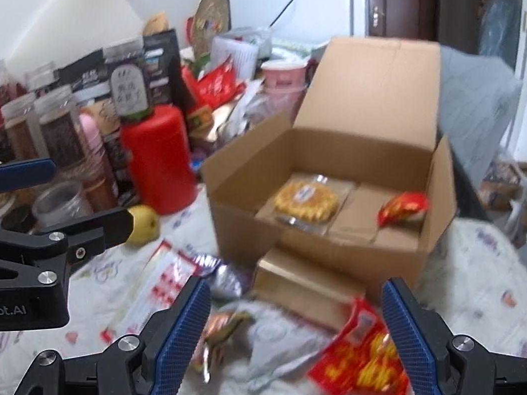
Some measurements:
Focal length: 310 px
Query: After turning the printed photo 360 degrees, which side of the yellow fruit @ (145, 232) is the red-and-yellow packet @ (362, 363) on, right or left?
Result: Right.
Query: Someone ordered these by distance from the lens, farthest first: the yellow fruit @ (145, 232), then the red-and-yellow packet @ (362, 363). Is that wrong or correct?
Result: Correct.
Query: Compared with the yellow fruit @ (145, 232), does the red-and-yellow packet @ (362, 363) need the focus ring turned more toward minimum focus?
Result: Yes.
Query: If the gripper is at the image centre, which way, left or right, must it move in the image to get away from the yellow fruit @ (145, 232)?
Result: Right.
